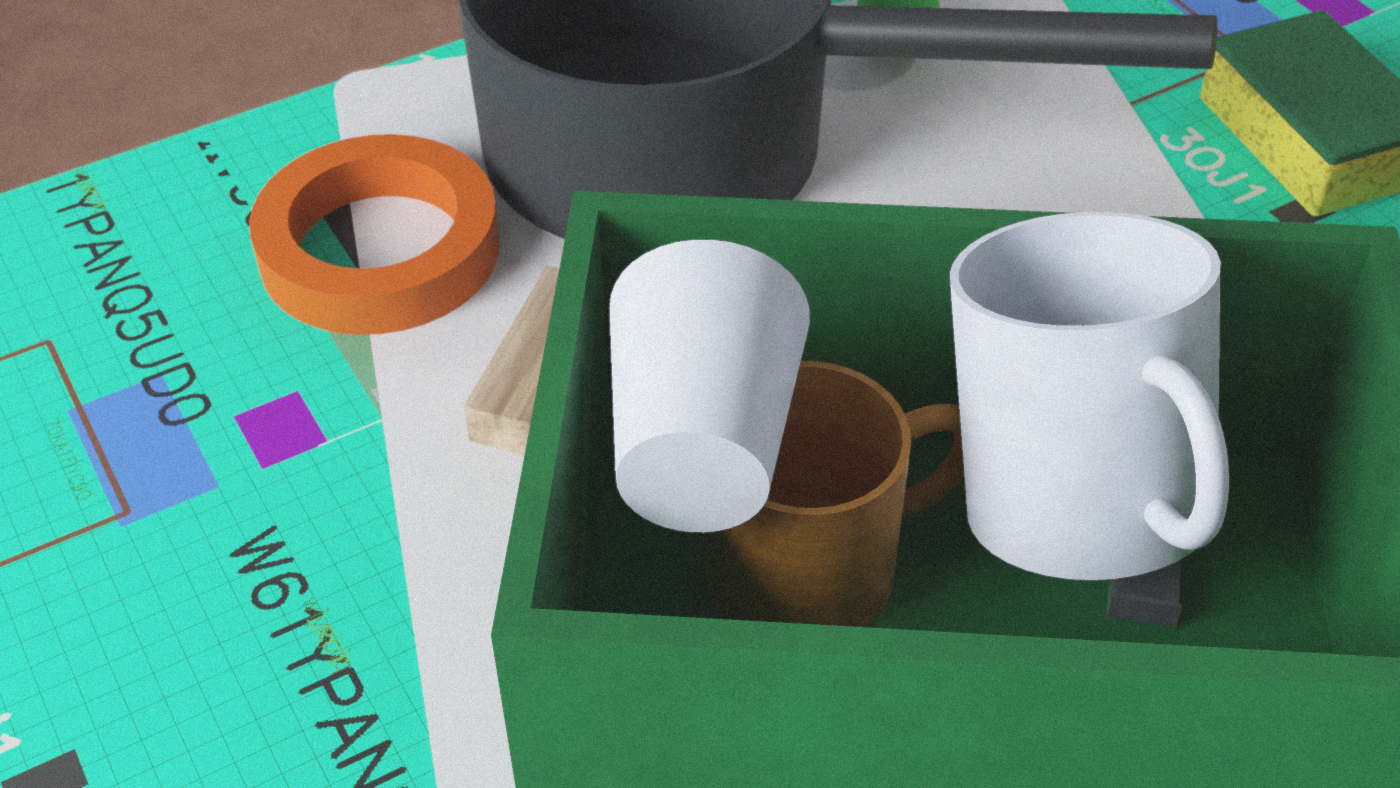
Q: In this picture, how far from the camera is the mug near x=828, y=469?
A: 67.7cm.
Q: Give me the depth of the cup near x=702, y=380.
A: 54.9cm.
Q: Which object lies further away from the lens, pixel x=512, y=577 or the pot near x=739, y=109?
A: The pot near x=739, y=109.
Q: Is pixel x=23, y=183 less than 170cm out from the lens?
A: Nope.
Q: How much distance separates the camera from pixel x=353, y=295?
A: 74.7cm.
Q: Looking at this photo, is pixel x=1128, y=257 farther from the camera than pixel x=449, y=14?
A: Nope.
